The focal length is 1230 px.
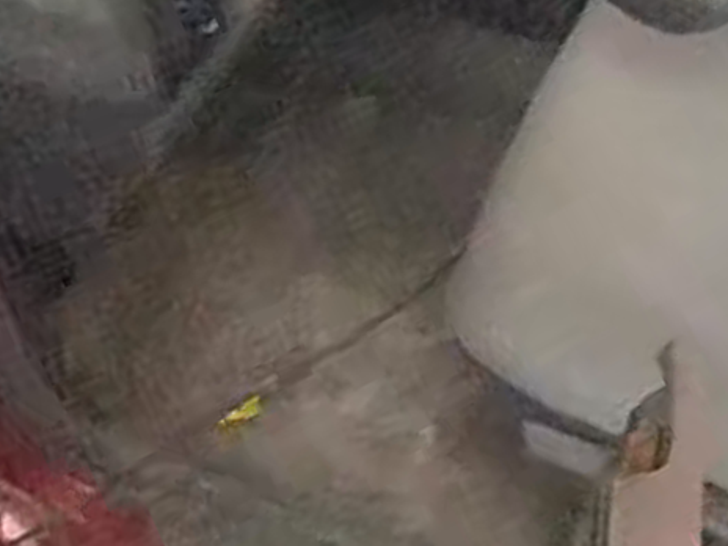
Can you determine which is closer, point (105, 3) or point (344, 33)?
point (105, 3)

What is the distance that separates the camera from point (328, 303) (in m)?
1.289

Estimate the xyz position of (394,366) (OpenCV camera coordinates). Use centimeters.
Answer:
(3.1, 9.0, 120.9)

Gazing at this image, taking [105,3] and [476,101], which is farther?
[476,101]

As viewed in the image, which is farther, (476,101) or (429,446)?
(476,101)

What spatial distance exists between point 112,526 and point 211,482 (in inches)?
4.05

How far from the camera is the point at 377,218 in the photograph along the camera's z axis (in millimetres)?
1289

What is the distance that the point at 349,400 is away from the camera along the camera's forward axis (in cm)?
120.6

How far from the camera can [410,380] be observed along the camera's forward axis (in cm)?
118.4

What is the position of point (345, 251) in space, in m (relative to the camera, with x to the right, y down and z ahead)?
(-0.018, -0.023, 1.290)

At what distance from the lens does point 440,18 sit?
1.255m

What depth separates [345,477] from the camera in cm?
114.4

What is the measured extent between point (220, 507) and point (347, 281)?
0.265 meters

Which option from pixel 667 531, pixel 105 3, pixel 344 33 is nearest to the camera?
pixel 667 531

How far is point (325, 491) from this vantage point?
114.2 cm

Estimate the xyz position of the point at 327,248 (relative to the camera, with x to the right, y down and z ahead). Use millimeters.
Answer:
(-37, -26, 1287)

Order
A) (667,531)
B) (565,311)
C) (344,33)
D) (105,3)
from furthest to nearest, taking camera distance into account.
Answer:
(344,33)
(565,311)
(105,3)
(667,531)

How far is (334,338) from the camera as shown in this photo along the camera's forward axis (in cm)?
127.9

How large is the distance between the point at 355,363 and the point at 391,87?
28.6 cm

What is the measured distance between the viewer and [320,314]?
128.6 cm

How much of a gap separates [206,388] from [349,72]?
1.145ft

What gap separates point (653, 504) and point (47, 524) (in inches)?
29.86

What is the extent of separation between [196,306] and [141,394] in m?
0.099
